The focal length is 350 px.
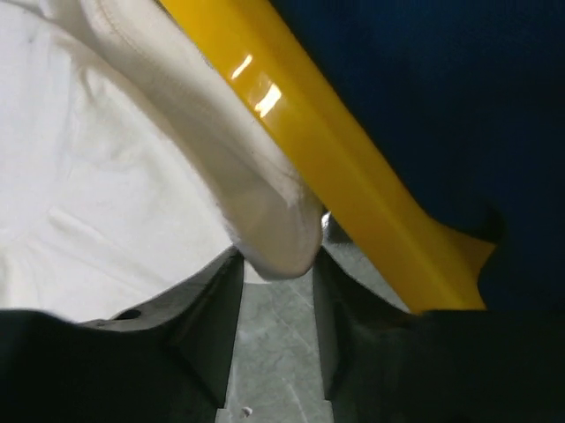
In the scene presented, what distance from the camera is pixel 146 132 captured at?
0.462ft

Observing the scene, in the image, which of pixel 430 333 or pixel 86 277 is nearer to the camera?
pixel 430 333

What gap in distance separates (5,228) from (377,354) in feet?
0.891

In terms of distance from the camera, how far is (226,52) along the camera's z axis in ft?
0.224

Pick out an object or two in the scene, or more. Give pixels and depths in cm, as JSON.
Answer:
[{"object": "bin", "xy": [353, 176], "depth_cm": 7.1}]

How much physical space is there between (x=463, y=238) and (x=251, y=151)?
7.5cm

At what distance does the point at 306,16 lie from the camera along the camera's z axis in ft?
0.229

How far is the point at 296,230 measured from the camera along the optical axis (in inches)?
4.80

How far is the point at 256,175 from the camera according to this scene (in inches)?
4.98

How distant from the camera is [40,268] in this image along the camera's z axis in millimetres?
234

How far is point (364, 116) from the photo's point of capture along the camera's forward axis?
0.246 ft

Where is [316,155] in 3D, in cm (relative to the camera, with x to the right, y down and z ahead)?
(0.6, -1.1, 7.2)

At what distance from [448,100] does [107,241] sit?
0.182 m

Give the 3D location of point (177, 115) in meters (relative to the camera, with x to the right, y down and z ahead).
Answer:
(-0.043, -0.036, 0.133)

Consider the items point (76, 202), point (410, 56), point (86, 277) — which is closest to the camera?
point (410, 56)

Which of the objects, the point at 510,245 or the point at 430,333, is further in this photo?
the point at 510,245

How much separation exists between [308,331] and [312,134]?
14.4 centimetres

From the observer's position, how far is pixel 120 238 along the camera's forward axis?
0.595 feet
